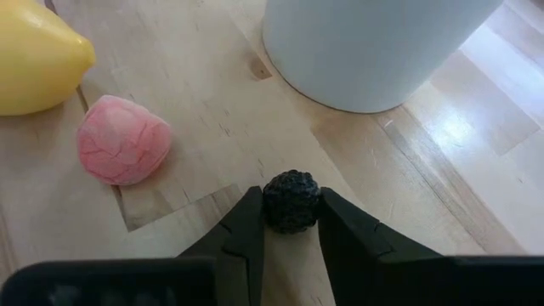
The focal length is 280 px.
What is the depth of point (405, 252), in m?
0.06
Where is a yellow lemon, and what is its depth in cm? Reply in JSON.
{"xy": [38, 55], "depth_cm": 9.4}
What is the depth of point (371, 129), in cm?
14.0
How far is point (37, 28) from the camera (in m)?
0.09
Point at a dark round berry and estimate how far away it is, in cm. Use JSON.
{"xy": [291, 201], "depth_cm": 9.5}
